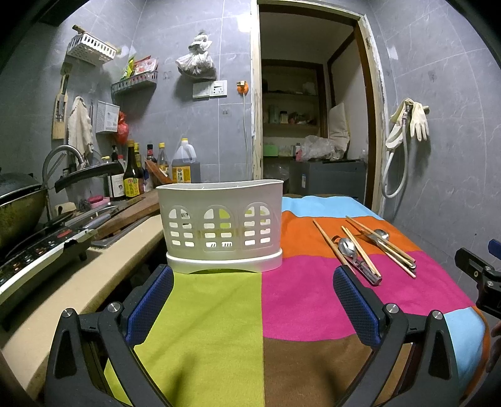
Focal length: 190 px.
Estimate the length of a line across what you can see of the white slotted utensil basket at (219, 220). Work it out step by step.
Physical size ≈ 17.5 cm
Opposite edges: (163, 227), (281, 225)
Apparent size = √((281 − 163)² + (227 − 225)²) = 118 px
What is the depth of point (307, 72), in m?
1.809
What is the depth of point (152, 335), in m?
0.147
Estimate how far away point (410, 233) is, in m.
0.771
